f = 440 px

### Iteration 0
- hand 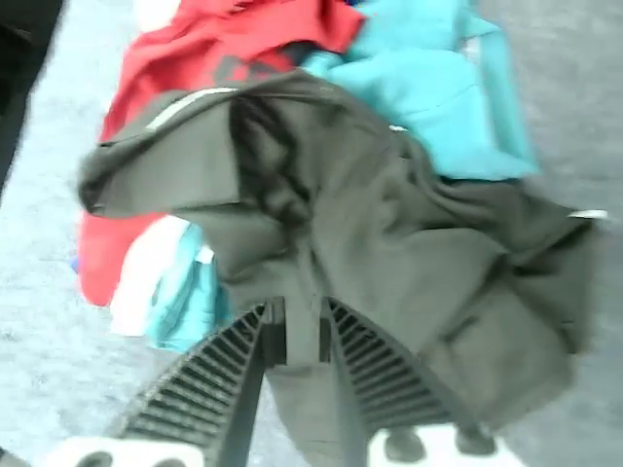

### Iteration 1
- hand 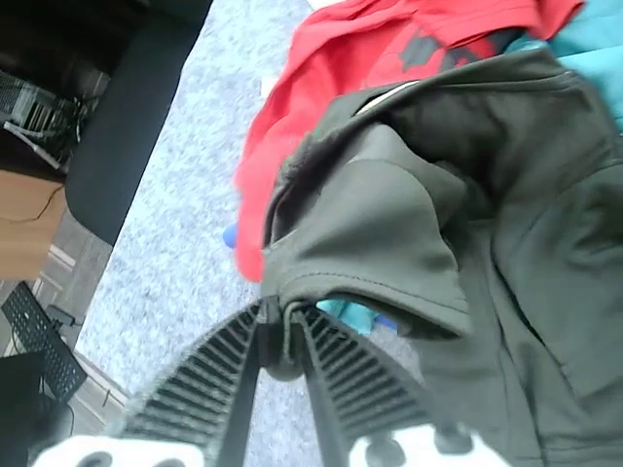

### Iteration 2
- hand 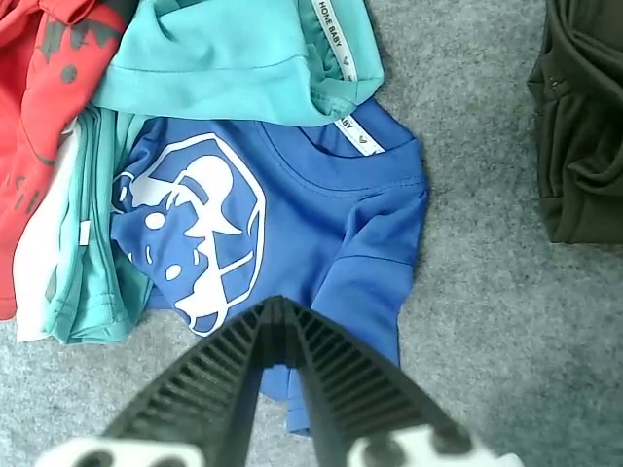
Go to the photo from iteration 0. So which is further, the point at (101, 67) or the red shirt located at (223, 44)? point at (101, 67)
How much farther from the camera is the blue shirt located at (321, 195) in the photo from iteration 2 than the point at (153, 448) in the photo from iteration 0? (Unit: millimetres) 195
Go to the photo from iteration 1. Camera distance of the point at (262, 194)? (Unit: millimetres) 286
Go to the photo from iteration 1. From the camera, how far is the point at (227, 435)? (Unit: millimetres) 82
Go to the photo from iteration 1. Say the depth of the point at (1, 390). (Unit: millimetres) 1306
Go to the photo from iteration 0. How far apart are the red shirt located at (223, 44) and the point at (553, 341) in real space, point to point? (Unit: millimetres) 253
